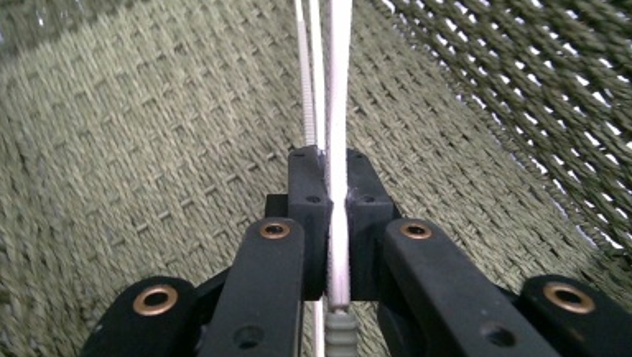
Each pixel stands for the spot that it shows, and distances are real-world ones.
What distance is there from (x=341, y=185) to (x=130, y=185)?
0.504 feet

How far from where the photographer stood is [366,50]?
246mm

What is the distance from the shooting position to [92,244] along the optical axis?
18.3cm

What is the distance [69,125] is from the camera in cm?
20.6

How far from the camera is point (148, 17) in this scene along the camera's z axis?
0.789ft

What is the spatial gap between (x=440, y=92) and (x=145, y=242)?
201 millimetres

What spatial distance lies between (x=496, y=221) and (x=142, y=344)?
203mm

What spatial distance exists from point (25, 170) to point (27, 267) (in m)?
0.073

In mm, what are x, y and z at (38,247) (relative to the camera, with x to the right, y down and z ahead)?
(-130, 32, 161)

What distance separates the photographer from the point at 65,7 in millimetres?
236

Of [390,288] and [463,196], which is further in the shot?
[463,196]

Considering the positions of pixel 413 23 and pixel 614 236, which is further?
pixel 413 23

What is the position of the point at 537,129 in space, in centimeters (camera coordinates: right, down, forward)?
(12.8, -2.9, 21.0)

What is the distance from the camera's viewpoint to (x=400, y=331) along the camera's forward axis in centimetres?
7.4

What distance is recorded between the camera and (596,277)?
202 mm

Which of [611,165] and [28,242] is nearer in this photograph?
[28,242]

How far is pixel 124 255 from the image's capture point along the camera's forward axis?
18.3 cm

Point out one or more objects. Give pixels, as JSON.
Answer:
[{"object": "thin white hanger bar", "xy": [338, 79]}]
